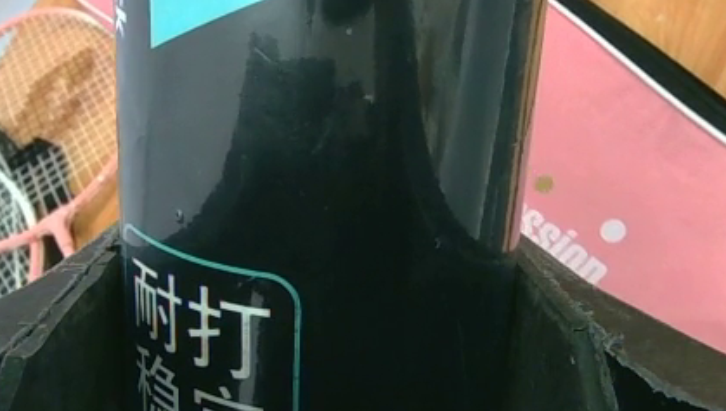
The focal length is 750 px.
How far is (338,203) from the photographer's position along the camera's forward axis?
9.1cm

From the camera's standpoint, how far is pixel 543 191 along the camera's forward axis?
1.117ft

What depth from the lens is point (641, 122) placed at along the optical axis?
33.1cm

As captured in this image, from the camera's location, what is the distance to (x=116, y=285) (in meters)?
0.115

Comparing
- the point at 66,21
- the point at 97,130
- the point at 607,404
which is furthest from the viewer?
the point at 66,21

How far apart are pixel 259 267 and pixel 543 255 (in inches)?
2.14

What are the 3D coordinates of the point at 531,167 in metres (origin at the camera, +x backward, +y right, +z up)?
(-0.348, 0.076, 0.018)

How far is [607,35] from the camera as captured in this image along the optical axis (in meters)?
0.357

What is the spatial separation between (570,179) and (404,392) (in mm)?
253

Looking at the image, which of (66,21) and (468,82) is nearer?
(468,82)

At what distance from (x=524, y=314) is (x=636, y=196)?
22.3 centimetres

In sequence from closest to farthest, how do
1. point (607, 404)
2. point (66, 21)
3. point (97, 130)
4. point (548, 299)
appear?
point (607, 404) < point (548, 299) < point (97, 130) < point (66, 21)

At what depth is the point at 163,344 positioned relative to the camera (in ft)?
0.335

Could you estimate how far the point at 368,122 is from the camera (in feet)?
0.291

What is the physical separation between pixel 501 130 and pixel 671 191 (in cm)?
23.8

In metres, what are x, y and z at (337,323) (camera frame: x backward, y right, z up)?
(-0.095, -0.003, -0.015)

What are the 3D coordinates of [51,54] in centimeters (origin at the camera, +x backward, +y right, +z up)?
(-59.8, -25.8, 12.5)

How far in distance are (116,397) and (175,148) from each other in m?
0.047

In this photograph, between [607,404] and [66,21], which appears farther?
[66,21]

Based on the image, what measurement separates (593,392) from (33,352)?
0.064 meters

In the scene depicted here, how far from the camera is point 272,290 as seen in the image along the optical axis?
9.4cm

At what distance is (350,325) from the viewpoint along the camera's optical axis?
9.6 centimetres

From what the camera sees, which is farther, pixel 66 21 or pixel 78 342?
pixel 66 21
